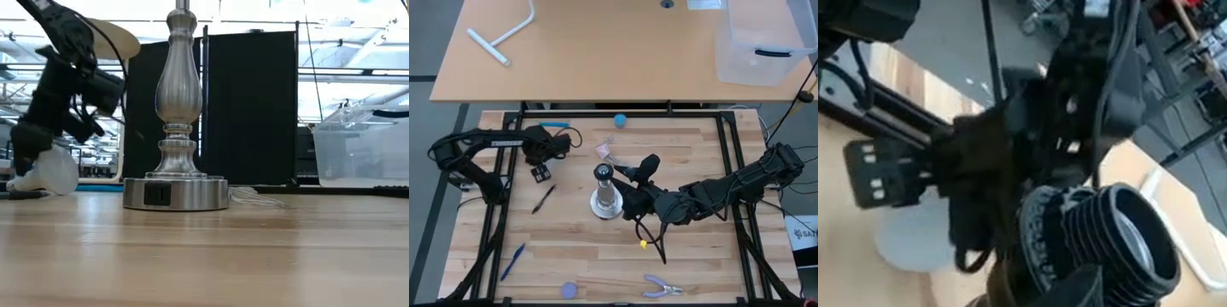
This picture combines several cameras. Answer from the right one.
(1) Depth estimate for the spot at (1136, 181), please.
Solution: 113.7 centimeters
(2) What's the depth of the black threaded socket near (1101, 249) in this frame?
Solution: 13.1 centimeters
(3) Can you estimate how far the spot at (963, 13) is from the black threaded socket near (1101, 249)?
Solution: 302.8 centimeters
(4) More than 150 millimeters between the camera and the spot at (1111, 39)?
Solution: yes
